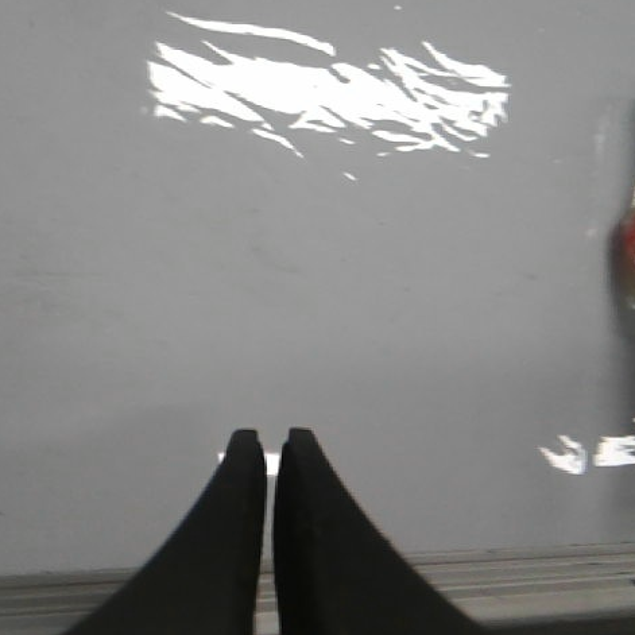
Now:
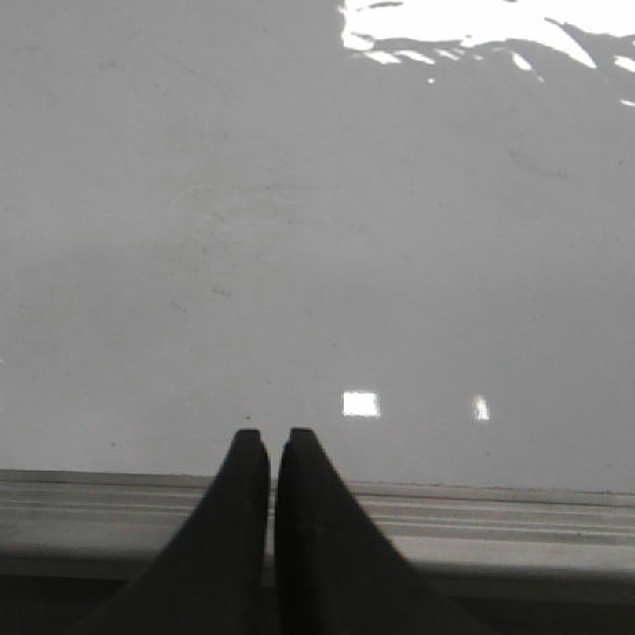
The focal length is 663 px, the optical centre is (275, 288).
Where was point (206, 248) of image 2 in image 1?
out of view
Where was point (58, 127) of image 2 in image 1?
out of view
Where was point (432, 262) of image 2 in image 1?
[184, 345]
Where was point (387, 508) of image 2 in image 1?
hidden
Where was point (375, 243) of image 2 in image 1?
[130, 328]
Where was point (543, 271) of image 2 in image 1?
[282, 352]
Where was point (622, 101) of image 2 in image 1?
[344, 206]
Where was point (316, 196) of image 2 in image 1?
[72, 282]
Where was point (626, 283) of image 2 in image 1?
[348, 362]
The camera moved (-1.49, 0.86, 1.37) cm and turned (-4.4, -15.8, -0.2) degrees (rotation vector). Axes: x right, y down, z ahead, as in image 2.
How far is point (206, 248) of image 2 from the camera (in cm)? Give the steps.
Same point in image 1: out of view, so can't triangulate
Depth by eye ≈ 17.9 cm
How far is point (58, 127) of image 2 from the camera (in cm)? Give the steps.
Same point in image 1: out of view, so can't triangulate
Depth by eye ≈ 18.3 cm
